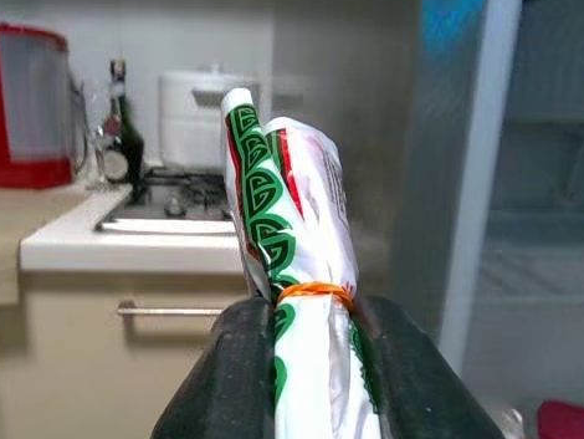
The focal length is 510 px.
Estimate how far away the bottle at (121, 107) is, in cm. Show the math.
Physical size ≈ 23.2 cm
Endpoints: (120, 58), (124, 182)
Size in the image = √((124 − 120)² + (182 − 58)²) = 124 px
Depth = focal length × physical size ÷ size in the image = 510 × 23.2 ÷ 124 = 95.4 cm
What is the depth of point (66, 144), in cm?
94.7
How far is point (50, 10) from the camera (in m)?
0.97
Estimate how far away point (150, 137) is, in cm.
106.7
